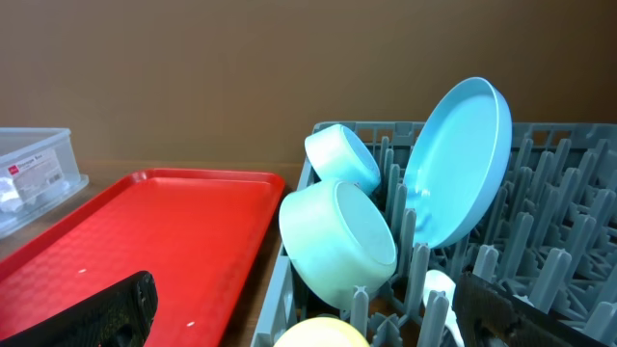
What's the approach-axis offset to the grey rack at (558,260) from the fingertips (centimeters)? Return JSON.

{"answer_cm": 12.1}

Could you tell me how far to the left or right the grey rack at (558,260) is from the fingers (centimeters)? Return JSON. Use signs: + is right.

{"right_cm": 19.7}

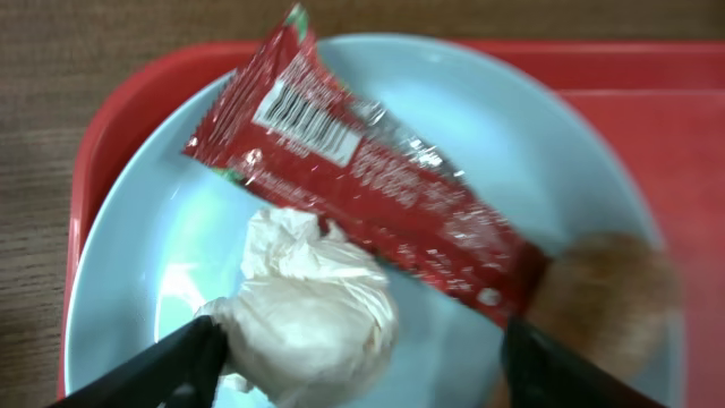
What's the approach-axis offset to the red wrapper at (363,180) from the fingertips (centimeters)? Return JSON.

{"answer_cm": 3.5}

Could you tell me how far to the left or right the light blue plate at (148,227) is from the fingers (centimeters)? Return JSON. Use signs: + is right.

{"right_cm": -6.8}

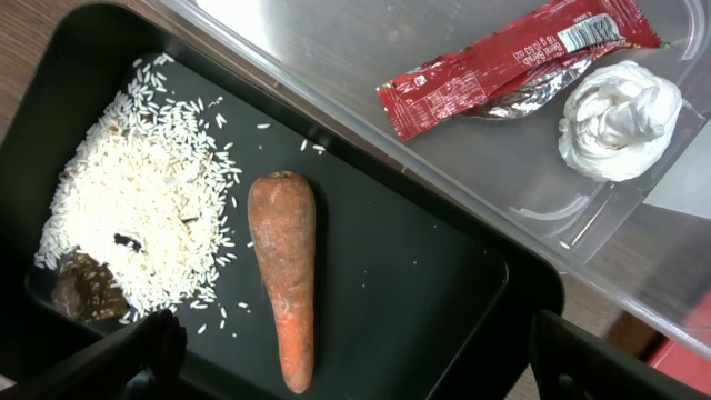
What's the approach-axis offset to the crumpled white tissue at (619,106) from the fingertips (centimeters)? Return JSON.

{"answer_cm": 9.2}

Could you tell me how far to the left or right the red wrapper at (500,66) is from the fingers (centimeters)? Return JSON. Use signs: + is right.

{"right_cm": 7.1}

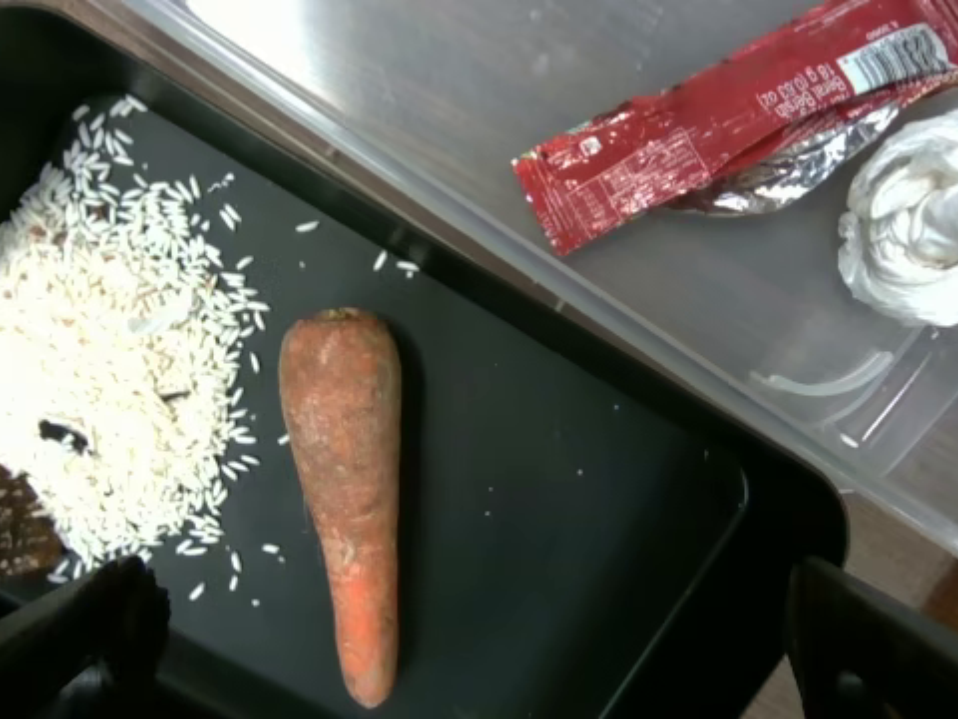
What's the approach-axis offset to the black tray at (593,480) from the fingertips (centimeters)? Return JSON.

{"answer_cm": 10.4}

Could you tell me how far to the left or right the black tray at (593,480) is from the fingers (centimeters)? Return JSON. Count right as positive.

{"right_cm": 4.0}

